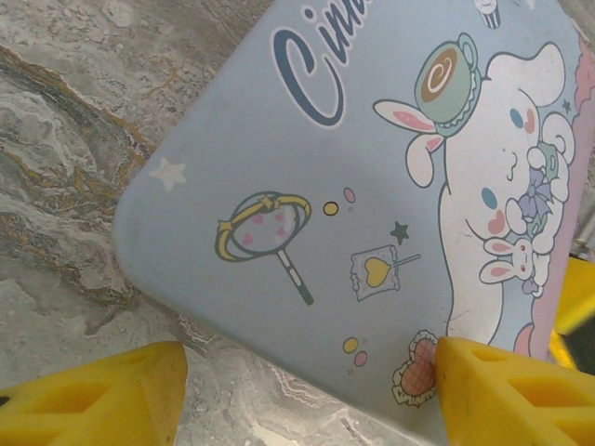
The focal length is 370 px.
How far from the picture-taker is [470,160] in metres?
0.110

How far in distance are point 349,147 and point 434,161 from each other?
2.9 centimetres

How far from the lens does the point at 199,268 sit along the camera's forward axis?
0.071m

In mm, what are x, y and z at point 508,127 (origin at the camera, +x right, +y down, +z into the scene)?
(69, -32, 121)

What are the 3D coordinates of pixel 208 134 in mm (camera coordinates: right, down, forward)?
(-19, -18, 74)

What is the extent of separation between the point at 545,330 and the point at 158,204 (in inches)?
4.92

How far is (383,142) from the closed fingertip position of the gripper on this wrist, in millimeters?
59

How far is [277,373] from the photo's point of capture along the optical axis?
0.495 ft

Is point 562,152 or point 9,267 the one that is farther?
point 562,152

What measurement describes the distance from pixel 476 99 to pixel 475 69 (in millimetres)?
10

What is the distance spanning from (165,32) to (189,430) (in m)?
0.153

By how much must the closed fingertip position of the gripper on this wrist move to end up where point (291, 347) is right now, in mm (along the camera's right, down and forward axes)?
(-4, -8, -14)

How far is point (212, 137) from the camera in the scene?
7.5 centimetres

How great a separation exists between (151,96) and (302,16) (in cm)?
7.8

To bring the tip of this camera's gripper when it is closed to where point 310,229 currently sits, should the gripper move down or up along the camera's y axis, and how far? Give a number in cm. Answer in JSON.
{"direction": "up", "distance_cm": 3.4}

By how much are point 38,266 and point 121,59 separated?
0.259 feet

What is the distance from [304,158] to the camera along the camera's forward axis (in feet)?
0.272

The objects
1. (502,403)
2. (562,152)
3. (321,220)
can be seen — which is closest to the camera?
(502,403)

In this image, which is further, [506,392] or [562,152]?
[562,152]

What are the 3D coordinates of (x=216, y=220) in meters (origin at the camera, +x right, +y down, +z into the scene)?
(-0.017, -0.001, 0.073)

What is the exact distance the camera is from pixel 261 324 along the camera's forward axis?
7.5 cm

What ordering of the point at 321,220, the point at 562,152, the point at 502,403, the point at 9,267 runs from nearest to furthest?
the point at 502,403 < the point at 321,220 < the point at 9,267 < the point at 562,152

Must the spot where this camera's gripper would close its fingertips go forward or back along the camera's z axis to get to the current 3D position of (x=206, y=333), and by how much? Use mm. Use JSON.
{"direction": "forward", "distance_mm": 46}

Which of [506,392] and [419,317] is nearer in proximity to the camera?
[506,392]

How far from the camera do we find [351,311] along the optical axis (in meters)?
0.086

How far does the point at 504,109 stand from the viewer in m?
0.121

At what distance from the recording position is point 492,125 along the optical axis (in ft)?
0.383
